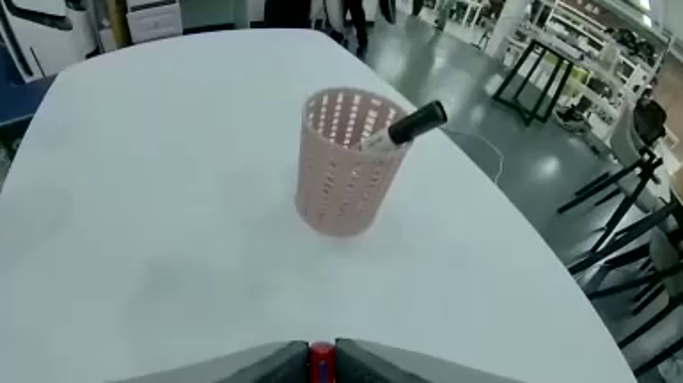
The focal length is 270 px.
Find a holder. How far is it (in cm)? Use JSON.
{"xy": [346, 164], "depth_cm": 19.2}
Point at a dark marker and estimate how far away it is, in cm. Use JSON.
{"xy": [416, 121], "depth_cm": 17.6}
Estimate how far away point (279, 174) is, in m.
0.30
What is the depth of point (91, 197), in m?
0.24
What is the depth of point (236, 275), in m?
0.22
